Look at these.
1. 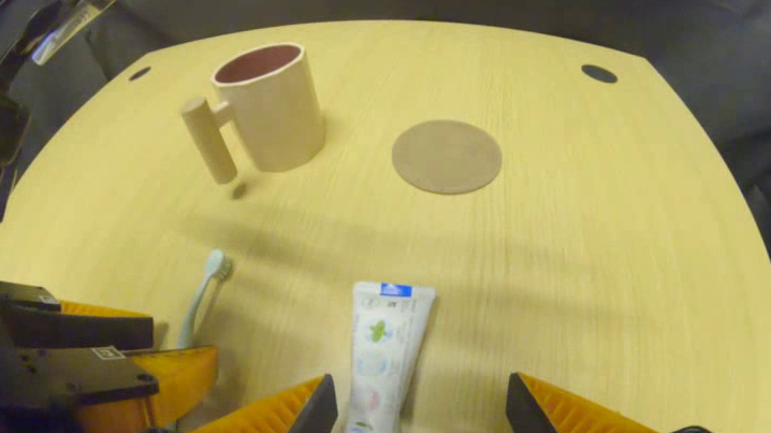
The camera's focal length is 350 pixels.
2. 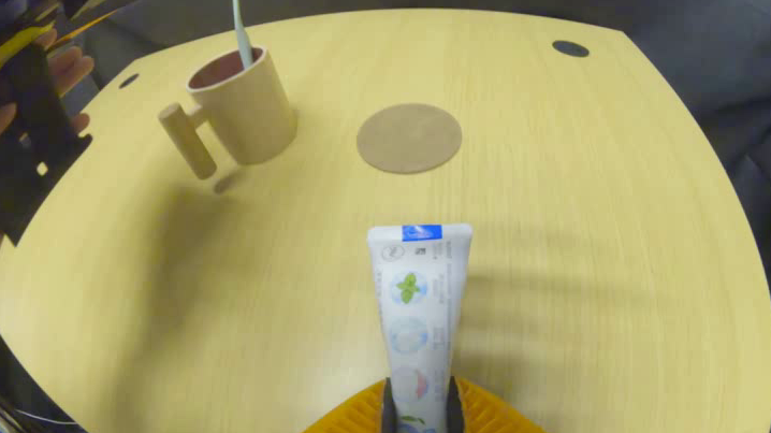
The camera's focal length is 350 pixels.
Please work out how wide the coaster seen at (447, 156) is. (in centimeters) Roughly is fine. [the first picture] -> About 10 cm.
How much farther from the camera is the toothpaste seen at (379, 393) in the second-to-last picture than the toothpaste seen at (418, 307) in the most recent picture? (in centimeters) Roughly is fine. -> 4 cm.
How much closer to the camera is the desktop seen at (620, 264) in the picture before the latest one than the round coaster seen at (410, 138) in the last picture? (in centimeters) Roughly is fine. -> 7 cm.
